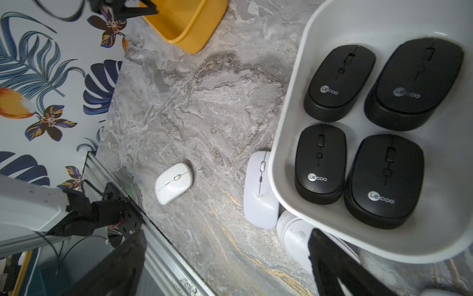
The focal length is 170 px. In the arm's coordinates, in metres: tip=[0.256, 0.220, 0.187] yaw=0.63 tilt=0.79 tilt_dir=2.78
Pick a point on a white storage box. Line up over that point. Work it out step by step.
White storage box: pixel (284, 128)
Where the gripper would land: (287, 200)
Error right in the picture ~ 0.012 m
Error up in the picture ~ 0.088 m
Picture right, in the arm's axes = (cos(yaw), sin(yaw)) = (cos(0.63), sin(0.63)) = (0.808, 0.589)
Picture up, in the arm's axes = (-sin(yaw), cos(yaw)) = (-0.589, 0.808)
Move = error right * picture right + error up * picture up = 0.012 * (0.808, 0.589) + 0.088 * (-0.589, 0.808) = (-0.042, 0.078) m
New position = tip + move = (0.256, 0.220) + (-0.042, 0.078) = (0.214, 0.298) m
Length of the move = sqrt((-0.042)**2 + 0.078**2) = 0.089 m
Lined up before moving (within 0.02 m)? 0.089 >= 0.02, so no
